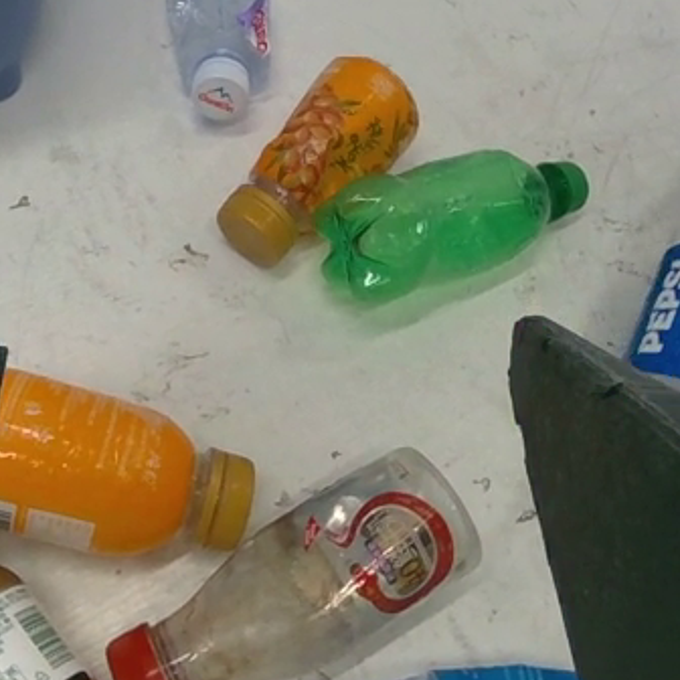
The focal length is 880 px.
Measure the width of the green bottle located at (423, 225) from the image. In inches, please.
Roughly 2.3 in
Of the two, the green cap located at (565, 181) and the orange bottle located at (102, 482), which is closest to the camera?
The orange bottle
How far away does the green bottle located at (423, 225) sit from the point where this was shot? In inches, please.
Roughly 16.1 in
Compute the norm of the vector from the green cap located at (565, 181) to the green bottle located at (423, 225). In inches, please.
Roughly 4.4 in
